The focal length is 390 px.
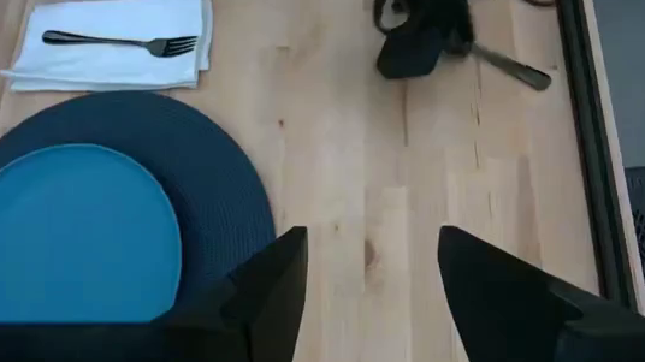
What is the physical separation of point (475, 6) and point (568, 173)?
22.5 cm

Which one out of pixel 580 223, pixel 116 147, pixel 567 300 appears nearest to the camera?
pixel 567 300

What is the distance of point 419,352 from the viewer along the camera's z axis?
1.219 ft

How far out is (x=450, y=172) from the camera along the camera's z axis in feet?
1.35

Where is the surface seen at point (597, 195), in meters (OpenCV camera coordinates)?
(0.276, 0.014, 0.379)

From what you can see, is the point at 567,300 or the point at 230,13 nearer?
the point at 567,300

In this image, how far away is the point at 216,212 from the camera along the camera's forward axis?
1.376ft

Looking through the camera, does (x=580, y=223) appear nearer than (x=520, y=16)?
Yes

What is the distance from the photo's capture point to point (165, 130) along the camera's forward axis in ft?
1.46

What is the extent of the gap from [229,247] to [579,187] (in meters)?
0.37

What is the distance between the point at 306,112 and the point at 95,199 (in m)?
0.25

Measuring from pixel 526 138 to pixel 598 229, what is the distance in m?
0.11

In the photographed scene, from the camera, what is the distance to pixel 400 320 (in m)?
0.38

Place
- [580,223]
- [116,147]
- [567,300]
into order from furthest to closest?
[116,147]
[580,223]
[567,300]

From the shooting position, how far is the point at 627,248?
14.27 inches

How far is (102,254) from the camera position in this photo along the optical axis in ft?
1.38

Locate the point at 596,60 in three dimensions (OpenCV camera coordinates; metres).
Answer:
(0.305, -0.134, 0.417)

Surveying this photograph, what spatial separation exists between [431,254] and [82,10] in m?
0.53

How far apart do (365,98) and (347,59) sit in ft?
0.18

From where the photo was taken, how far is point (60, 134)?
46.1 centimetres

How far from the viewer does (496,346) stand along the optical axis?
0.07 metres

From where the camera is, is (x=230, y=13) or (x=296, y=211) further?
(x=230, y=13)

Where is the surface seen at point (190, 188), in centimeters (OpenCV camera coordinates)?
(-14.3, 0.8, 42.8)
